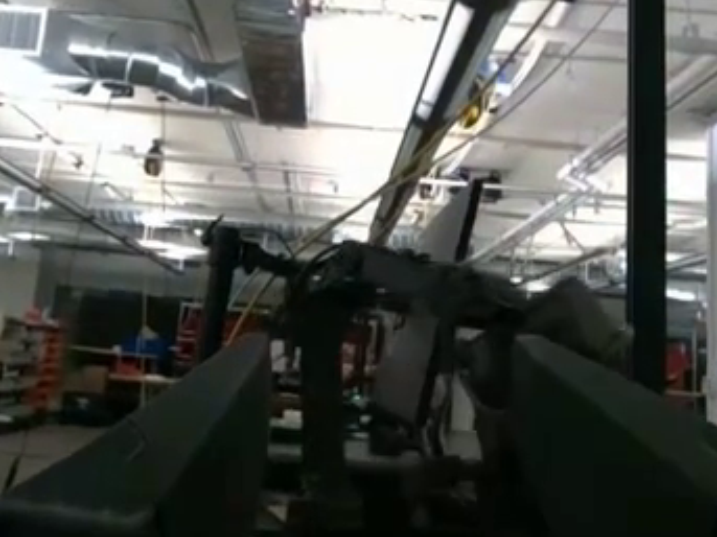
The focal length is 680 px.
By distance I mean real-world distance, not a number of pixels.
[request] Please give distance of the point at column 251, row 500 from the point at column 559, row 228. Round it.
[reply] 5.2 metres
[request] Measure the straight-line distance from the point at column 314, row 49 to the point at column 24, row 258. Round it.
[reply] 2.9 metres
[request] How far into the scene is the point at column 559, row 228, counting from the camera? Round it.
[reply] 5.0 metres
[request] Could you estimate how far the point at column 24, row 258 is from the camera? Round it.
[reply] 5.0 metres
[request] How far away does the point at column 398, row 57 sit from the point where this was shot? Round it.
[reply] 3.4 metres
[request] How far does the camera sit from the point at column 67, row 264? Round it.
[reply] 5.0 metres
[request] what depth is the point at column 251, row 500 at
Round it.
[reply] 0.1 metres
[request] How far back from the lens is the point at column 314, row 49? Round it.
[reply] 3.4 metres
